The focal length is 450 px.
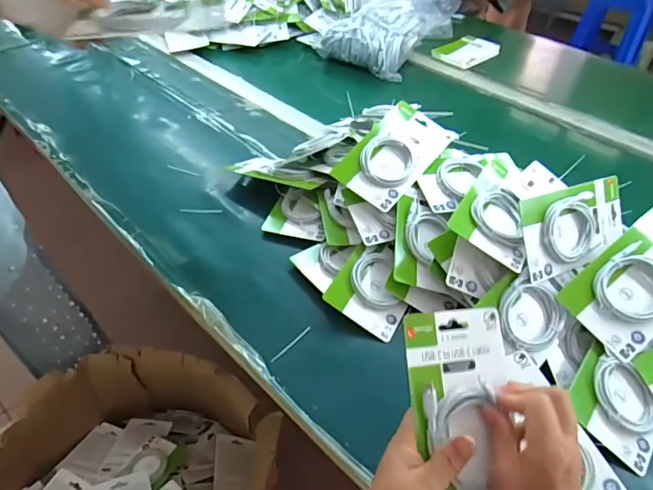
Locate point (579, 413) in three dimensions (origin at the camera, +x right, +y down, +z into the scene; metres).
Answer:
(0.278, 0.185, 0.498)

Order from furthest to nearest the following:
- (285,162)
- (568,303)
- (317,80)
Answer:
(317,80)
(285,162)
(568,303)

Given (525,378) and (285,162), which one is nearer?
(525,378)

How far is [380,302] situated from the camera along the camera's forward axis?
587 mm

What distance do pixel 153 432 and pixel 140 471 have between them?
129mm

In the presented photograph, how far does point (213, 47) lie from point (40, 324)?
81.5cm

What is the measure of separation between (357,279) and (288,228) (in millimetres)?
161

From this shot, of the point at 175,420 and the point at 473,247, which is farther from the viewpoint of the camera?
the point at 175,420

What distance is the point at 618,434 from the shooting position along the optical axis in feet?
1.571

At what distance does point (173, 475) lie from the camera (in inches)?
36.80

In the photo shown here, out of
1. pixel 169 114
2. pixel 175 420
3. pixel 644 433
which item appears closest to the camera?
pixel 644 433

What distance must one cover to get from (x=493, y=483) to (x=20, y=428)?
869 mm

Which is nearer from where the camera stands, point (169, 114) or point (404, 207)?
point (404, 207)

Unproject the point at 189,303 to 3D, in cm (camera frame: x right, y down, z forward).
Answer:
(-17.9, 7.6, 59.2)

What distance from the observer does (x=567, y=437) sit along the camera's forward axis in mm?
347

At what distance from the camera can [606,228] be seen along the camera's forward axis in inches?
23.39

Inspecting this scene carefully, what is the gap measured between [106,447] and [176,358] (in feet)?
0.977

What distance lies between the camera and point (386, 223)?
63.0 centimetres

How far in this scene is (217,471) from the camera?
95.8cm

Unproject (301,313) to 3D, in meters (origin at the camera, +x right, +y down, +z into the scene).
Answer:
(-0.033, 0.090, 0.600)

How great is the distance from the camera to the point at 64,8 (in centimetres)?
56.4

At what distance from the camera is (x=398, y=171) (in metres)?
0.651

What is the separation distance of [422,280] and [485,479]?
25.5cm
